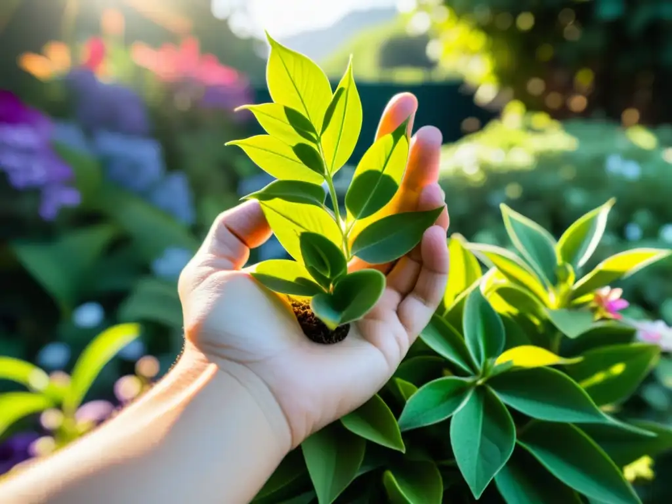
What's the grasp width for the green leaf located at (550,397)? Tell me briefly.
About 2.6 cm.
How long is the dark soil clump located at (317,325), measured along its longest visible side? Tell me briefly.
around 3.4 cm
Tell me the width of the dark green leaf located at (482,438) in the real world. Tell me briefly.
Best guess: 3.1 cm.
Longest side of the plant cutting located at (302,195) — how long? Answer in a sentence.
My estimate is 13.5 cm.
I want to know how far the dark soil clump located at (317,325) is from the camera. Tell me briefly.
41.8 cm or so.
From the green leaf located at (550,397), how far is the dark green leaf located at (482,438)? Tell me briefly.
Estimated: 4.7 cm.
